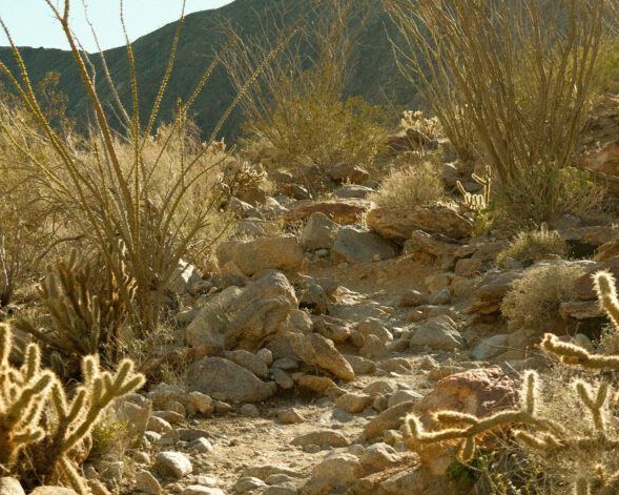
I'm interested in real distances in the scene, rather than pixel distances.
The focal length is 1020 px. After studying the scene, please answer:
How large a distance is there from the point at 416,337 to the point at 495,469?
2.84 m

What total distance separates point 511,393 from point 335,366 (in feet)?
6.19

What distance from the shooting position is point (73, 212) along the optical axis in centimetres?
706

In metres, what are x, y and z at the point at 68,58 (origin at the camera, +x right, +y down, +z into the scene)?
(-13.90, -10.92, 58.01)

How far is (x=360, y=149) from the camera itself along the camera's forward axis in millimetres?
15037

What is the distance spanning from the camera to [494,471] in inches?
144

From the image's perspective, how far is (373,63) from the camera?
46.8 meters

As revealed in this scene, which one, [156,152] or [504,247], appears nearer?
[504,247]

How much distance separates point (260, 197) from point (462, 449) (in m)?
9.32

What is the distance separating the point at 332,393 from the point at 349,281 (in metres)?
2.77

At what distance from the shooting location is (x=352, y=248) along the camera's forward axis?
8.86 meters

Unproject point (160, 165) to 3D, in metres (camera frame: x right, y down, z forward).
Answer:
(-1.57, -0.86, 10.64)

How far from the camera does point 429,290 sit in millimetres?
7889

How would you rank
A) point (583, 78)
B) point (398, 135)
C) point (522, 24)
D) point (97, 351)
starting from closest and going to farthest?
point (97, 351) → point (583, 78) → point (522, 24) → point (398, 135)

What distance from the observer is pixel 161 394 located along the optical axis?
5378 millimetres

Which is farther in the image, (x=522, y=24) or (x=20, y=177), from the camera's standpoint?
(x=522, y=24)

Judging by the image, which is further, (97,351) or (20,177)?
(20,177)

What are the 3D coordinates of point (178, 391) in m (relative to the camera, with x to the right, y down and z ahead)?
(-0.70, 0.76, 5.42)

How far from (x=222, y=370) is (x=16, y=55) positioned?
2059 millimetres

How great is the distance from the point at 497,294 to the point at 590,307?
95cm

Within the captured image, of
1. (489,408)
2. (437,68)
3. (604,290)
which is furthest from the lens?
(437,68)

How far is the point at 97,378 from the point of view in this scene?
3737 millimetres

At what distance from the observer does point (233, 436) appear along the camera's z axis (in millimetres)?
5094
